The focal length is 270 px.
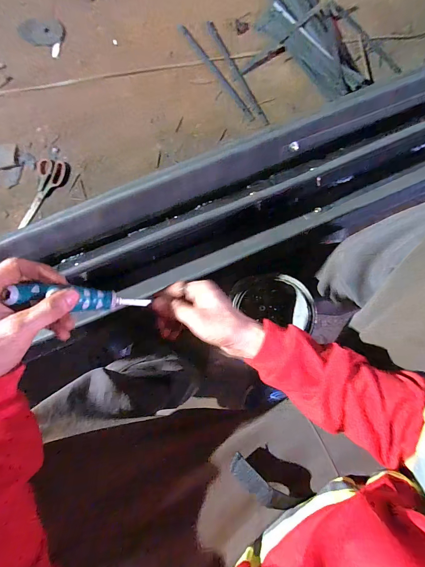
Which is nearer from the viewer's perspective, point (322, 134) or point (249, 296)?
point (322, 134)

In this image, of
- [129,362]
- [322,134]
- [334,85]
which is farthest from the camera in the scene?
[334,85]

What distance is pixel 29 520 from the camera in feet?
0.804

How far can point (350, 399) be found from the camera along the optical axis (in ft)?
0.914

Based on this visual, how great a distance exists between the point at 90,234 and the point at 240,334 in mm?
298

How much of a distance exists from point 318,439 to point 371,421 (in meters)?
0.090

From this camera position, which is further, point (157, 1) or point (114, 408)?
point (157, 1)

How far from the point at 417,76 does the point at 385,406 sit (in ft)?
1.752

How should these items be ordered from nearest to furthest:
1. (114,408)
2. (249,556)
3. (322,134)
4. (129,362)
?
(249,556) < (114,408) < (322,134) < (129,362)

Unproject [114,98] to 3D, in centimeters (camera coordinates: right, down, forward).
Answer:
(-26.8, -50.6, 74.6)

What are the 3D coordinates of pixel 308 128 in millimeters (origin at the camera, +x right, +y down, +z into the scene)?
(155, -250, 440)

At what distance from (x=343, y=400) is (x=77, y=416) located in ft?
1.117

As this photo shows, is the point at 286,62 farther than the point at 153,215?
Yes

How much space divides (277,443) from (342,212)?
0.359 m

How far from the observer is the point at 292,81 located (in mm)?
731

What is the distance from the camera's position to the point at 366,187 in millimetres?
485

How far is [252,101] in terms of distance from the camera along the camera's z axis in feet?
2.436

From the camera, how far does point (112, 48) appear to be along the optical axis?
29.34 inches

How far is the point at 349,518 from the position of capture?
9.01 inches

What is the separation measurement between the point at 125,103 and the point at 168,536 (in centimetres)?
91.5

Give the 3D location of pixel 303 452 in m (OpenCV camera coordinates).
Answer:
(0.112, 0.208, 0.335)

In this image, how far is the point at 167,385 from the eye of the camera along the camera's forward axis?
568 mm

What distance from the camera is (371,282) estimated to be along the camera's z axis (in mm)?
426
